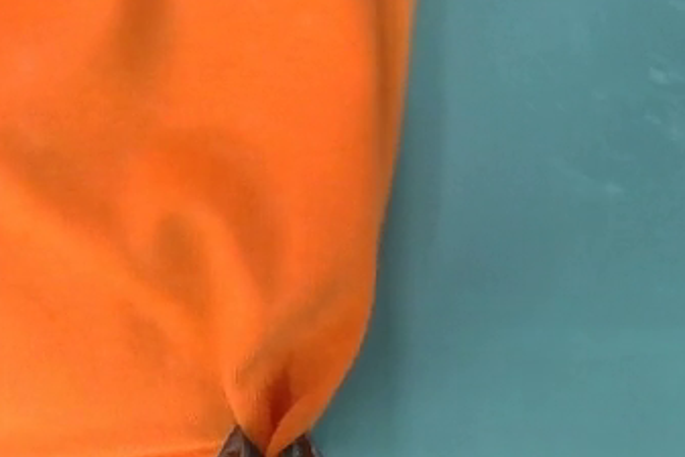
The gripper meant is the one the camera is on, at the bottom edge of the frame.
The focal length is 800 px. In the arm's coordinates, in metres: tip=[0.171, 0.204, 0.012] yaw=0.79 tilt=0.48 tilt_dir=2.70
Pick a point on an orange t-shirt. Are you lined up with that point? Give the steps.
Orange t-shirt: at (21, 124)
Spot straight below the gripper: (274, 441)
Offset right in the picture ≈ -0.038 m
Offset up in the picture ≈ 0.058 m
Picture right, in the arm's axes = (cos(yaw), sin(yaw)) = (cos(0.79), sin(0.79)) = (0.704, 0.710)
Picture up, in the arm's axes = (-sin(yaw), cos(yaw)) = (-0.710, 0.704)
Move = offset right * picture right + offset up * picture up = -0.038 * (0.704, 0.710) + 0.058 * (-0.710, 0.704) = (-0.068, 0.014) m
Goal = tip + move = (0.171, 0.204) + (-0.068, 0.014) = (0.103, 0.218) m
Length of the move = sqrt((-0.068)^2 + 0.014^2) = 0.069 m
Lined up (within 0.02 m)? 0.069 >= 0.02, so no
